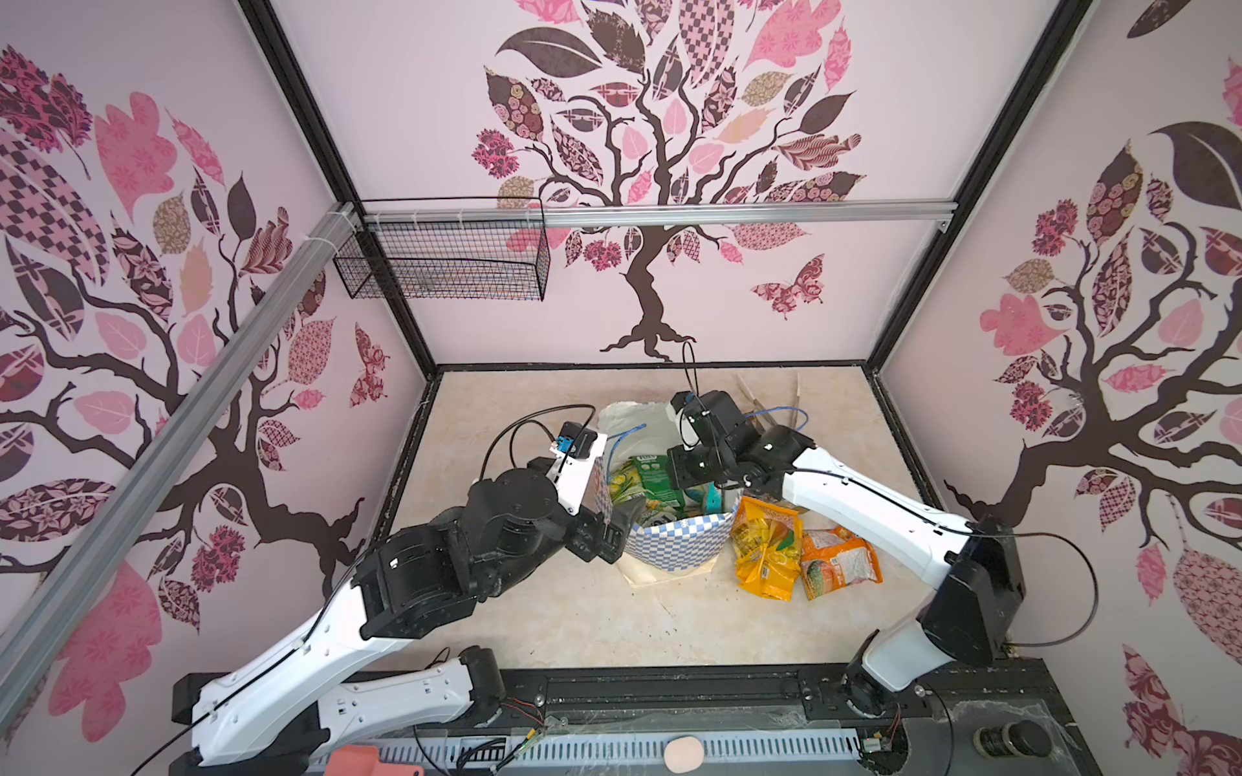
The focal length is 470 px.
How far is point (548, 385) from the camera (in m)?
1.212
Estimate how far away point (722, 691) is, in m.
0.776
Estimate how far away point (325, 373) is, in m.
0.860
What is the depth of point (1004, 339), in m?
0.847
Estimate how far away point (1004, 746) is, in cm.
66.3
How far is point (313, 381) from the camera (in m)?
0.833
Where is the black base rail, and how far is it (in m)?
(924, 736), 0.726 m
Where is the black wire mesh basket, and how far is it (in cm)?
(456, 244), 95.7 cm
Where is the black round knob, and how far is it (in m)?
(1026, 736), 0.637 m
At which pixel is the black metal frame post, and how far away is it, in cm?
(307, 103), 76.8 cm
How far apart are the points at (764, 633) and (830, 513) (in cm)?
40.5
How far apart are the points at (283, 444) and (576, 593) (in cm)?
55.6
